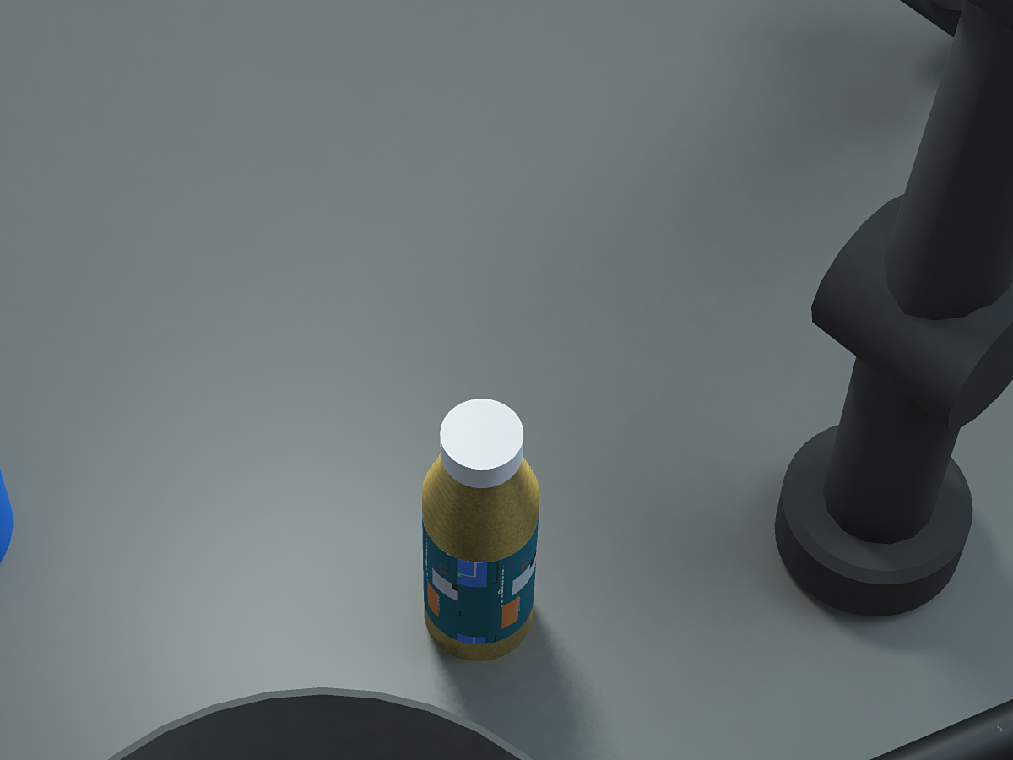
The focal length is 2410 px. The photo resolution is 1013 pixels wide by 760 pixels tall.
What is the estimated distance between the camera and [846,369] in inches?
41.35

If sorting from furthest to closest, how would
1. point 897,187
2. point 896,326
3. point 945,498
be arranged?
point 897,187 > point 945,498 > point 896,326

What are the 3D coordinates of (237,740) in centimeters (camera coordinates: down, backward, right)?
(13.6, -91.3, -10.2)

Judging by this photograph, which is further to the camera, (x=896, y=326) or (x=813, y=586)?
(x=813, y=586)

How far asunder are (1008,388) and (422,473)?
10.15 inches

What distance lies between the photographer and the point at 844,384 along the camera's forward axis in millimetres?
1046

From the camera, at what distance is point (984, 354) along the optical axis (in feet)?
2.717

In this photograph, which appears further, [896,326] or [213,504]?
[213,504]

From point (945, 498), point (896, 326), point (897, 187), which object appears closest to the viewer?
point (896, 326)

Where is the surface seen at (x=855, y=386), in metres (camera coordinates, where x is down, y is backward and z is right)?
(0.002, -0.900, 0.130)

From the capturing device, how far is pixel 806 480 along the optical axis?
3.208ft

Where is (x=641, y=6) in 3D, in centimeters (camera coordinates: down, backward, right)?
(-18.1, -116.5, 6.5)

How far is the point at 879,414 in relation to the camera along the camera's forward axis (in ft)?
2.925

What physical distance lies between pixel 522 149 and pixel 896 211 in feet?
0.968

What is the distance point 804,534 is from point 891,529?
35mm

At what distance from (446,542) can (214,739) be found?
0.116m

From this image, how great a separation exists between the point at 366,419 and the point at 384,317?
53 millimetres

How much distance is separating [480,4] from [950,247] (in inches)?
16.35

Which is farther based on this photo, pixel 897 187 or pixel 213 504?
pixel 897 187

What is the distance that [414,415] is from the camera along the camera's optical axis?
1033 mm

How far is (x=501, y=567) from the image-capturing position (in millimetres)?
907

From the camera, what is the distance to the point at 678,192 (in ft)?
3.617

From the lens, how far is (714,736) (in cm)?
95.2
